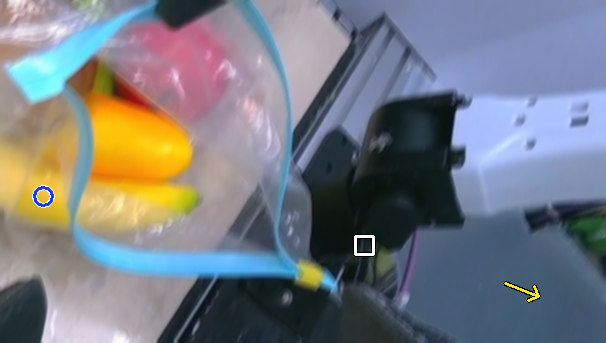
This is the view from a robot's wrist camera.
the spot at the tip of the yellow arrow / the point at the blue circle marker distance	0.58 meters
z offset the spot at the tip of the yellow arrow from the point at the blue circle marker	0.40 meters
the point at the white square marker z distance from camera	0.39 meters
